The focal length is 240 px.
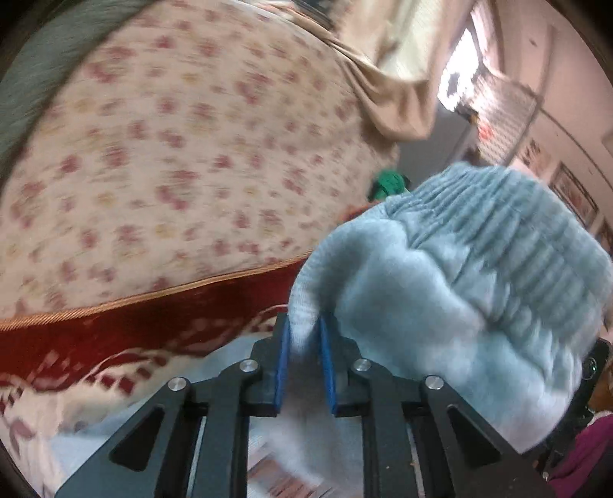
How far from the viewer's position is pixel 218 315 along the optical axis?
0.360 m

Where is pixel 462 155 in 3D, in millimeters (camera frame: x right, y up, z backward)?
(762, 494, -879)

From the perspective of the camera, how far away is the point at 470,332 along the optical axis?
7.9cm

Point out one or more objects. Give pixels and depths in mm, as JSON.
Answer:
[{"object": "floral quilt", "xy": [172, 172], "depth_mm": 297}]

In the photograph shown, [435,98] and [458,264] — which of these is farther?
[435,98]

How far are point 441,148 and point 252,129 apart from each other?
3.126 feet

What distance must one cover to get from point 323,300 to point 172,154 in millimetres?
319

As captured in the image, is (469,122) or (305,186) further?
(469,122)

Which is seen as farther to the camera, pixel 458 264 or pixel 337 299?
pixel 337 299

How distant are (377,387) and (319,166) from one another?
547 mm

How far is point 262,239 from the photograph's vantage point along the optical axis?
17.48 inches

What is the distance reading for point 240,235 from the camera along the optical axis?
1.334 ft

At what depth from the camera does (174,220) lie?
1.035ft

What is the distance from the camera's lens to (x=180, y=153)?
29.7cm

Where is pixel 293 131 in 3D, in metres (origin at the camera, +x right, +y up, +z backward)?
(-0.024, 0.265, -0.447)

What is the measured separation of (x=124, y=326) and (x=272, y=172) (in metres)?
0.385

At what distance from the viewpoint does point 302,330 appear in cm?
11.3

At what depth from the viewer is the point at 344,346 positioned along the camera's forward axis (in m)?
0.092
